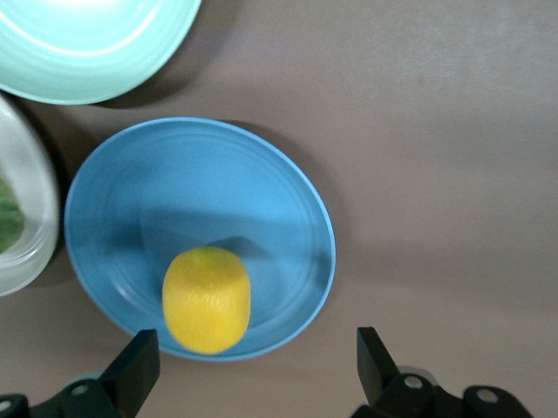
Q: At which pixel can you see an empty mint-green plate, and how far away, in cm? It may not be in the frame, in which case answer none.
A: 87,44, 20cm
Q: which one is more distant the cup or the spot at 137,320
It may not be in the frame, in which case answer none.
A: none
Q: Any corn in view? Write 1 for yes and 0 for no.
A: 0
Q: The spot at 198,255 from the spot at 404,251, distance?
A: Best guess: 15cm.
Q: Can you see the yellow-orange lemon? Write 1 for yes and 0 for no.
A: 1
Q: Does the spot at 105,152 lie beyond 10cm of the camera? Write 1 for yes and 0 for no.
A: 1
